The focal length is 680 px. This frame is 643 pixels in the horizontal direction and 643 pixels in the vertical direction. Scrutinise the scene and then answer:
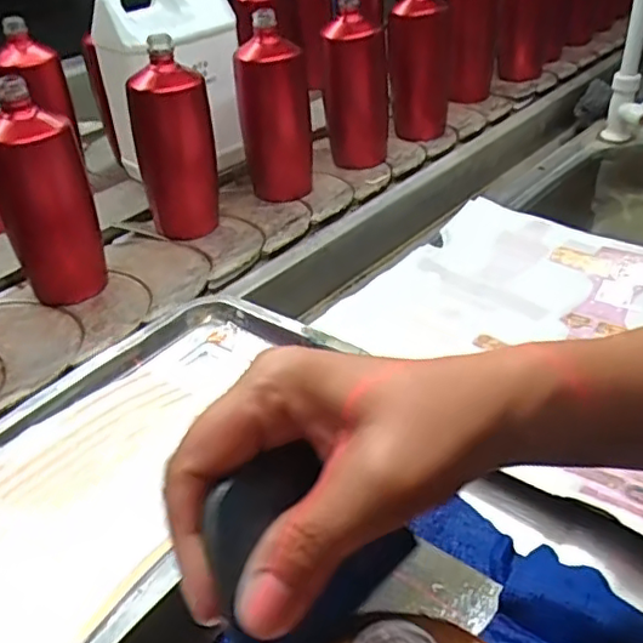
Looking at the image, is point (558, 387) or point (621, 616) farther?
point (621, 616)

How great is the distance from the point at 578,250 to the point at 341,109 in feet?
1.238

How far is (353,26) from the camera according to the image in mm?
803

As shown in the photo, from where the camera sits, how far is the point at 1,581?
378mm

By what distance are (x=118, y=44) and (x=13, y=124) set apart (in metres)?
0.209

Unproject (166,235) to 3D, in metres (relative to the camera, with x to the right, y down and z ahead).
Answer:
(-0.178, -0.098, 0.778)

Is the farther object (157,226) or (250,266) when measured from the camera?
(157,226)

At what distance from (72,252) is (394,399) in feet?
1.784

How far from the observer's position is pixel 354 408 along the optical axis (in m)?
0.209

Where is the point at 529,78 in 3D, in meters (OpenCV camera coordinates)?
(0.358, -0.418, 1.146)

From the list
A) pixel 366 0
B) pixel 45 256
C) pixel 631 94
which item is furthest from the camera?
pixel 366 0

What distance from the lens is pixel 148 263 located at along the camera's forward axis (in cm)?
72.5

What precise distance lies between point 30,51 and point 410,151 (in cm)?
49.5

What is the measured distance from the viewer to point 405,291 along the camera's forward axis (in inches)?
25.80

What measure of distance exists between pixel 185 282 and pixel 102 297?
82mm

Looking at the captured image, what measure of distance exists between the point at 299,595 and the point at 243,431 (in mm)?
50

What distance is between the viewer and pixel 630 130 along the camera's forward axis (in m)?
0.940

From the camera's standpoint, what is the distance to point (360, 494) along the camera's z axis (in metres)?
0.193

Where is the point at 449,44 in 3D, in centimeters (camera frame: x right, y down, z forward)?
(18.0, -38.9, 93.6)

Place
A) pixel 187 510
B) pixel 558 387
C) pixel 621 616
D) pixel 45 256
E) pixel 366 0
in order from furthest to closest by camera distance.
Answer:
pixel 366 0 → pixel 45 256 → pixel 621 616 → pixel 558 387 → pixel 187 510

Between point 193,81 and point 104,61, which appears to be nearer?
point 193,81

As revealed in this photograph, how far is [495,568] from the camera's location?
40.5cm

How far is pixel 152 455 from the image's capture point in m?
0.455
